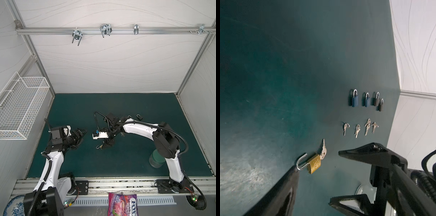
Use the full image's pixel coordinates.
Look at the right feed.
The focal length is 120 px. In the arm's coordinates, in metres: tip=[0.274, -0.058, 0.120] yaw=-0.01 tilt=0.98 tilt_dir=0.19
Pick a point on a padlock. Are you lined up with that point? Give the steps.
Padlock: pixel (314, 163)
Spot straight below the gripper: (267, 130)
Offset right in the image: about 0.059 m
Offset up in the image: about -0.088 m
Image right, in the arm's axes = (cos(yaw), sin(yaw)) = (cos(-0.01), sin(-0.01)) = (1.000, -0.010)
Image up, in the arm's axes = (-sin(yaw), cos(yaw)) = (0.010, 1.000)
Move = offset right * image right + offset up * image up = 0.059 * (1.000, -0.010) + (-0.088) * (0.010, 1.000) = (0.058, -0.089) m
New position = tip + move = (0.274, -0.058) + (0.058, -0.089) = (0.332, -0.147) m
Distance to move = sqrt(0.058^2 + (-0.089)^2) = 0.106 m
Lined up (within 0.02 m)? 0.106 >= 0.02, so no
